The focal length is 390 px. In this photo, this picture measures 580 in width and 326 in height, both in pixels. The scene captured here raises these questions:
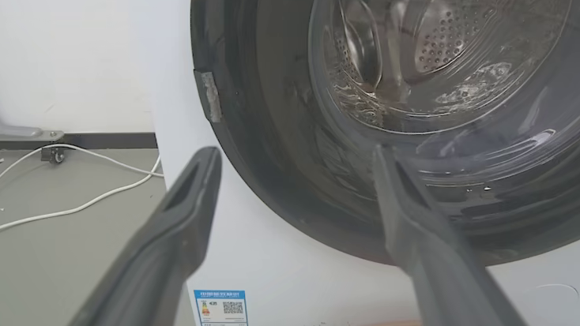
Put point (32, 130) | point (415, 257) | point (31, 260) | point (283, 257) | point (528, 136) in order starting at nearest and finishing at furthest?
point (415, 257)
point (528, 136)
point (283, 257)
point (31, 260)
point (32, 130)

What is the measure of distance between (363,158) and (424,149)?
0.260 feet

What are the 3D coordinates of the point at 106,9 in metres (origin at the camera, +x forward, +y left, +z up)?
(0.922, 0.442, 0.369)

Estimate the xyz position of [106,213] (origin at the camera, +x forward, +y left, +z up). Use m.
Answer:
(0.946, 0.434, -0.119)

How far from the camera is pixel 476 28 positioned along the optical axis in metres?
0.39

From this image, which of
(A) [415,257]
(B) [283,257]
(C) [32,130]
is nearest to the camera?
(A) [415,257]

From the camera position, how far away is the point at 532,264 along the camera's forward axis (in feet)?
1.70

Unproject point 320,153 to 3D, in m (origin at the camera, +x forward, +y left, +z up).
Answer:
(0.397, -0.031, 0.010)

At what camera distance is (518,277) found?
1.750 ft

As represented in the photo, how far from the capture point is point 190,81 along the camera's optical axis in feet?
1.21

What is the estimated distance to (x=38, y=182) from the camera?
3.464 ft

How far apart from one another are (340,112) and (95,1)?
2.614 ft

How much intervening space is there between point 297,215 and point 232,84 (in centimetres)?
16.0

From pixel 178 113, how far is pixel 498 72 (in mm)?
344

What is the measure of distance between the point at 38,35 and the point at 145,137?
0.37 meters

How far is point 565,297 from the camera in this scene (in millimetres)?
562

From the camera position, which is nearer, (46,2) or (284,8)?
(284,8)

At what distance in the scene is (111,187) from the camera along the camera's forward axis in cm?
102.9

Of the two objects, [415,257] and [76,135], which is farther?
[76,135]

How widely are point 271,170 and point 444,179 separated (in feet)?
0.64

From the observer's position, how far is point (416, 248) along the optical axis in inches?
3.02

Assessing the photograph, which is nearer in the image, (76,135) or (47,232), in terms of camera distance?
(47,232)

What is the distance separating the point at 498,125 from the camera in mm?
429
